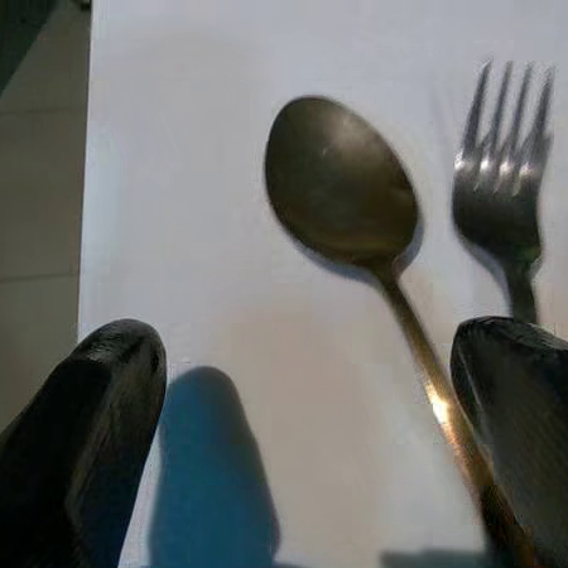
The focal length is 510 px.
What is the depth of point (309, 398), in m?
0.12
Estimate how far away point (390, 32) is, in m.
0.18
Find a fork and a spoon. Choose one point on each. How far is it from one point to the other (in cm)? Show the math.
Fork: at (496, 173), depth: about 14.4 cm
Spoon: at (342, 196), depth: about 13.8 cm
Gap in the image plane: about 4.5 cm
Depth gap = 14.4 - 13.8 = 0.6 cm
Distance = sqrt(gap in the image plane^2 + depth gap^2) = sqrt(4.5^2 + 0.6^2) = 4.5 cm
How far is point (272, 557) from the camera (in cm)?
10.2
